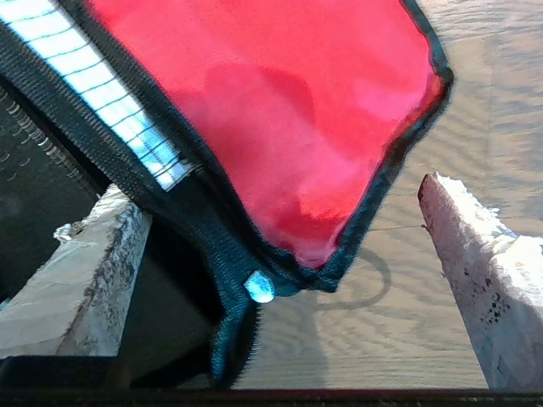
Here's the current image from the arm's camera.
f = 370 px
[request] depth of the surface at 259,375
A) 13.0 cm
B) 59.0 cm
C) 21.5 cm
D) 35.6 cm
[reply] D) 35.6 cm
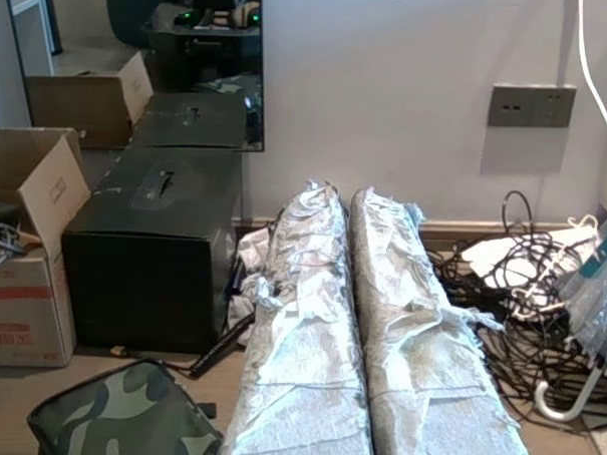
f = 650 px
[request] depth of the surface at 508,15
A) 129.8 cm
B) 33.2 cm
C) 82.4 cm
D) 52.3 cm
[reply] A) 129.8 cm
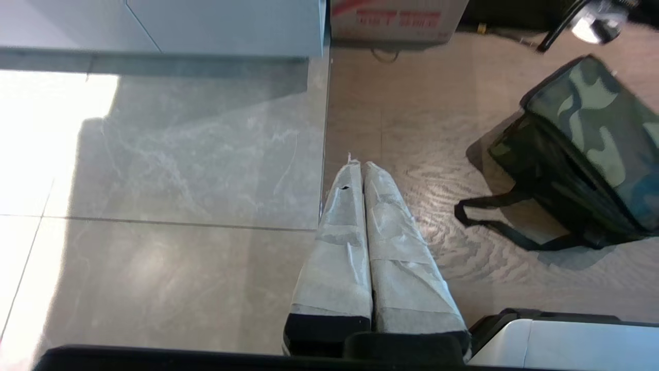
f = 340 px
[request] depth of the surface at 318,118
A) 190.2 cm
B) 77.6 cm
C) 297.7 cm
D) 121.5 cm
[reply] B) 77.6 cm
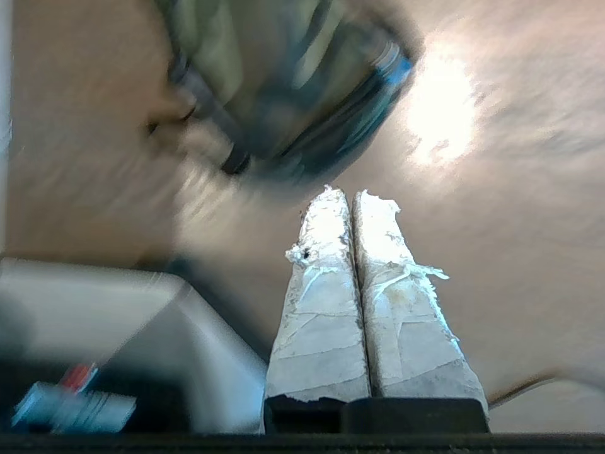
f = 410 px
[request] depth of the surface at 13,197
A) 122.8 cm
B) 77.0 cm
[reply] B) 77.0 cm
